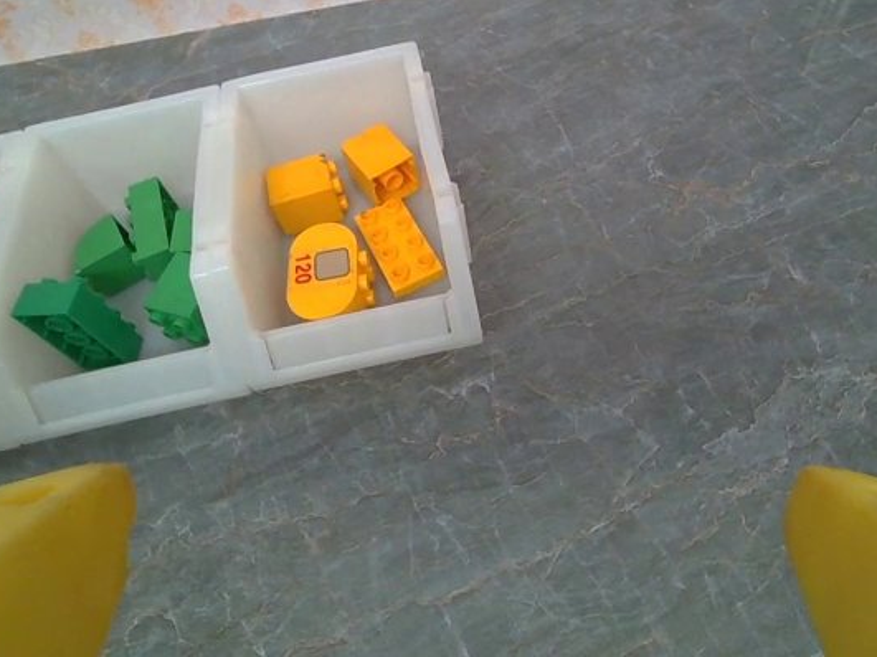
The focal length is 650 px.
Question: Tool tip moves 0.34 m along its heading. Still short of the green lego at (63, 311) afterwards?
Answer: No

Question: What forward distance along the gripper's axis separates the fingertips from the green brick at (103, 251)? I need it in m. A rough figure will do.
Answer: Approx. 0.27 m.

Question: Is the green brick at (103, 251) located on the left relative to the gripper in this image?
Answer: Yes

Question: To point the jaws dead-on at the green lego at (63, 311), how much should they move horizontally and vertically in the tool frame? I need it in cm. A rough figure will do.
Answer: It's 20 cm left and 9 cm down.

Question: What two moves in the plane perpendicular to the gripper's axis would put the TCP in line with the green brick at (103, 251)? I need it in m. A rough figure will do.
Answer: It's 0.21 m left and 0.09 m down.

